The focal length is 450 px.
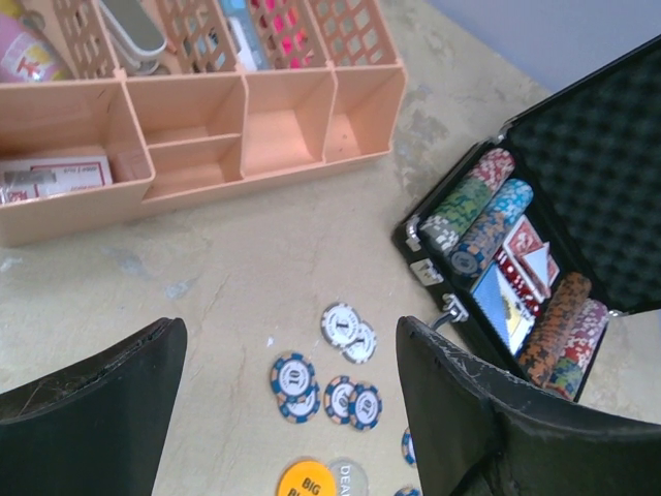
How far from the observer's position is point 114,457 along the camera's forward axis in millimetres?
93

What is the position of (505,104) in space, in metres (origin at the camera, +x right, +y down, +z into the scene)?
(0.248, -0.203, 0.640)

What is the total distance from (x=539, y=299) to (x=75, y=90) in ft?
1.676

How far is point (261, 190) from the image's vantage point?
1.257 ft

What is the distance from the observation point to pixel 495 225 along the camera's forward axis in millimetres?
487

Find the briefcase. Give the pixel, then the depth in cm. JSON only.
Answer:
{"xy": [632, 176], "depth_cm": 50.3}

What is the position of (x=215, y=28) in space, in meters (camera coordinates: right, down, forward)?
(-0.080, -0.152, 0.305)

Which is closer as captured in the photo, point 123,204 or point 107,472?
point 107,472

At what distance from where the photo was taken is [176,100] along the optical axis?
0.979 feet

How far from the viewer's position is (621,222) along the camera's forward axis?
537 mm

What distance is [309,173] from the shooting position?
1.258 ft

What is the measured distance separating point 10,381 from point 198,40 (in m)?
0.267

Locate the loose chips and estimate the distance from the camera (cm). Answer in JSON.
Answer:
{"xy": [293, 377], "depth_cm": 36.0}

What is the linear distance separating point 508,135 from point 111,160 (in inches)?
17.52

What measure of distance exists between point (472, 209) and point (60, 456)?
44.8 cm

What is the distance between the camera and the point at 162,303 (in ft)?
1.055

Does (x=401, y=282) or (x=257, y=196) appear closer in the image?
(x=257, y=196)

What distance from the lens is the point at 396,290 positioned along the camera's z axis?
1.472ft

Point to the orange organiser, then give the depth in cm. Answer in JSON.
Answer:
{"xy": [177, 155], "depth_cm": 30.8}

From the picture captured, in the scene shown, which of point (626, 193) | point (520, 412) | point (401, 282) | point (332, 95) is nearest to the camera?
point (520, 412)
